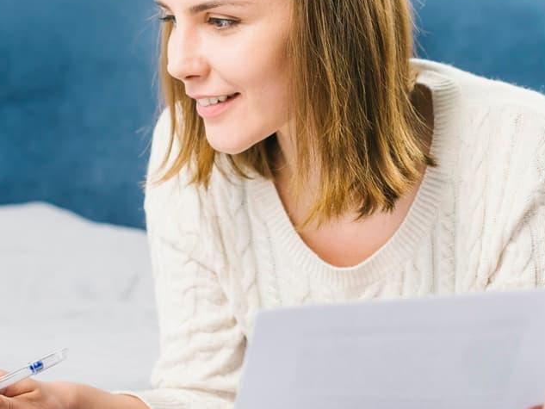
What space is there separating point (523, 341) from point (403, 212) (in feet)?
1.30

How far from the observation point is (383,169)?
1.15 m

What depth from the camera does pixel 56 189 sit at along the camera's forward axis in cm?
216

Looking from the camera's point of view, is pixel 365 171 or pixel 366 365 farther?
pixel 365 171

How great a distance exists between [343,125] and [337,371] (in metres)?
0.38

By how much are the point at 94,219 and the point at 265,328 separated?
1498 millimetres

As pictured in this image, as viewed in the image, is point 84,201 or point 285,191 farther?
point 84,201

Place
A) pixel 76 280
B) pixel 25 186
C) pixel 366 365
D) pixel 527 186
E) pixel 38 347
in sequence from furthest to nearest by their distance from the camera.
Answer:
pixel 25 186, pixel 76 280, pixel 38 347, pixel 527 186, pixel 366 365

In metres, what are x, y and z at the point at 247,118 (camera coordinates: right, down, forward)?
(-0.02, -0.08, 1.11)

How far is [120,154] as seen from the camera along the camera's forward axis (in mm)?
2190

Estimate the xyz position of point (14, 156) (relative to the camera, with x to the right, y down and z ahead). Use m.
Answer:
(-0.45, -0.08, 2.14)

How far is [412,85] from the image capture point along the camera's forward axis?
1202 millimetres

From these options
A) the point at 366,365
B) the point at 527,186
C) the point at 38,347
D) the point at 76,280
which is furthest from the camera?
the point at 76,280

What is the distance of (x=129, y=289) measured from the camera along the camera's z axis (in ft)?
6.01

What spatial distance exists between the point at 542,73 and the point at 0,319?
1.14 metres

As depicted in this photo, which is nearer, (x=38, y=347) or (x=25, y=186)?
(x=38, y=347)

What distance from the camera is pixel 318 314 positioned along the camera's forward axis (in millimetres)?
733

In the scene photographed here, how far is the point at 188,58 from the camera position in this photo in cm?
108

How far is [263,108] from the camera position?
1.12 meters

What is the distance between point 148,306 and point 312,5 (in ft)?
2.59

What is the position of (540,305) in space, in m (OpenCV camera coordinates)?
(0.17, 0.06, 0.79)

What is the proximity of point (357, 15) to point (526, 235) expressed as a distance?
25 centimetres

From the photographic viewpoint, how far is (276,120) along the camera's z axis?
113cm
